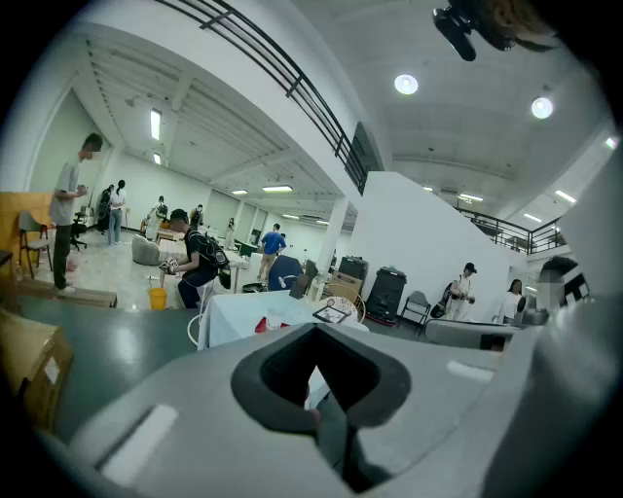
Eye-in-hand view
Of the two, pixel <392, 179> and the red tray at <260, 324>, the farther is pixel <392, 179>.
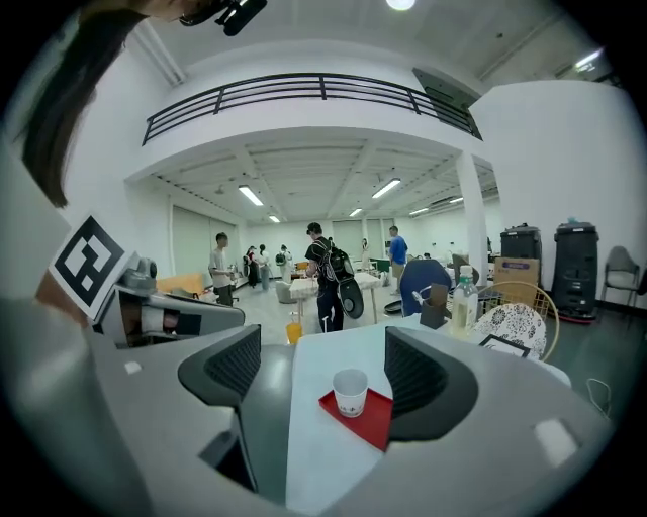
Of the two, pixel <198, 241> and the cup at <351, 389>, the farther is pixel <198, 241>.
